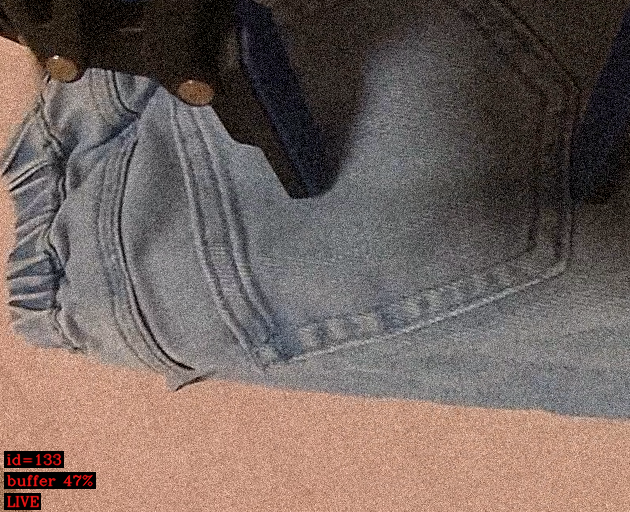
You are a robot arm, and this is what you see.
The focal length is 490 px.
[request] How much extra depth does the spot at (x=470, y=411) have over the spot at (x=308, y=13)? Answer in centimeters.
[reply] 3.7
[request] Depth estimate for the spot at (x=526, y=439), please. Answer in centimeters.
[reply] 14.2
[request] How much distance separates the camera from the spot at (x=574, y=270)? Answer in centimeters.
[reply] 9.9
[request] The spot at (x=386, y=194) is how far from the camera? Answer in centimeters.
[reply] 11.1
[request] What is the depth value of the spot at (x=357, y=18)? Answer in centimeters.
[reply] 11.0
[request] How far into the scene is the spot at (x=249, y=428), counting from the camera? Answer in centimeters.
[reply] 20.6
